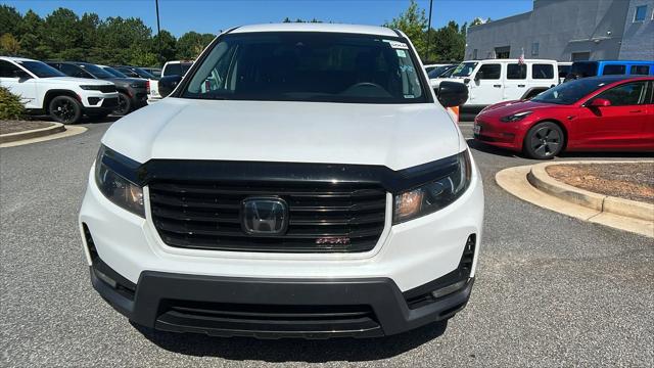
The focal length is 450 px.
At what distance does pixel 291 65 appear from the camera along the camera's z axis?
3371mm

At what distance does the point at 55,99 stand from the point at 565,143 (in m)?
12.0

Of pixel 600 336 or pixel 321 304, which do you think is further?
pixel 600 336

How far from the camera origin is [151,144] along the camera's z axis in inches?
81.7

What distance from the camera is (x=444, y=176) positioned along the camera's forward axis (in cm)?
211

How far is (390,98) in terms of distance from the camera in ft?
10.1

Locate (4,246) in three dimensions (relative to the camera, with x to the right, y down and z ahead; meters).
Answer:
(-2.69, 0.52, 3.78)

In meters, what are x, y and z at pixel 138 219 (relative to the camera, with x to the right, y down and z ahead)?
(-0.84, 0.16, 2.03)

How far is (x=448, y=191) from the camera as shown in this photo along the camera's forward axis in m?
2.12

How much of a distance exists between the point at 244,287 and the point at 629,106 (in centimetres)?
853

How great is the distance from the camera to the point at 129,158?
2.11m

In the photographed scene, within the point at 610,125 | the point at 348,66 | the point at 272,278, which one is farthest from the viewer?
the point at 610,125

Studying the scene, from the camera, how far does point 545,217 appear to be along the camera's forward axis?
4.84 meters

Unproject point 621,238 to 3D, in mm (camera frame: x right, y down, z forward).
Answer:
(2748, 510, 4219)

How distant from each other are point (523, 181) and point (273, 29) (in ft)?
13.9

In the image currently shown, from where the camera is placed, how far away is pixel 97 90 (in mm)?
12055

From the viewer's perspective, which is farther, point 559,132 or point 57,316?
point 559,132

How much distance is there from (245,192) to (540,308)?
2176mm

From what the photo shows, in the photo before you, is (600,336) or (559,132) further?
(559,132)

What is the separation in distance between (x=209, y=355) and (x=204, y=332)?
20.8 inches

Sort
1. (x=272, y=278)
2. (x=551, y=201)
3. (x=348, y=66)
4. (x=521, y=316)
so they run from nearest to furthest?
(x=272, y=278)
(x=521, y=316)
(x=348, y=66)
(x=551, y=201)

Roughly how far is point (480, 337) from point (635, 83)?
7.61 m

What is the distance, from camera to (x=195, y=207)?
6.45ft
